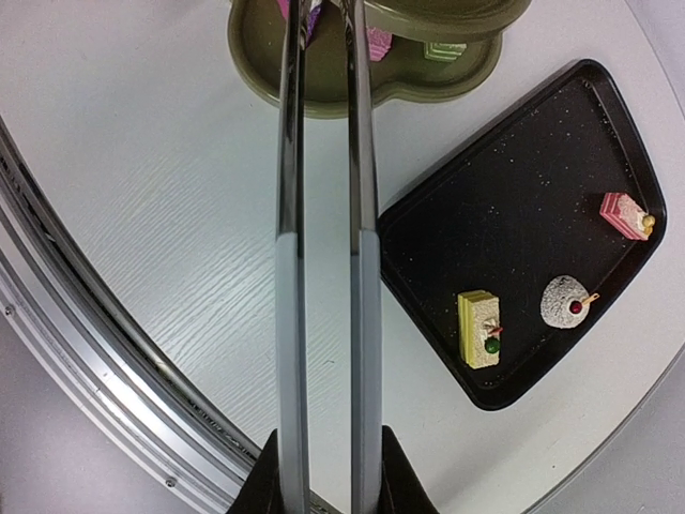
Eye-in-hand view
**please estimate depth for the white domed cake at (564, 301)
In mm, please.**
315 millimeters

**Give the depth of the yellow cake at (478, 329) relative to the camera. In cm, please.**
30.0 centimeters

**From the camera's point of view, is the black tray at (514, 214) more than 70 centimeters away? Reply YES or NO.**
NO

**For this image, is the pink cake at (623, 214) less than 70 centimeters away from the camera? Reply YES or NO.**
YES

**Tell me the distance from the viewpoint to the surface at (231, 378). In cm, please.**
31.7 centimeters

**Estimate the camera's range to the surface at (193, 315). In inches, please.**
12.0 inches

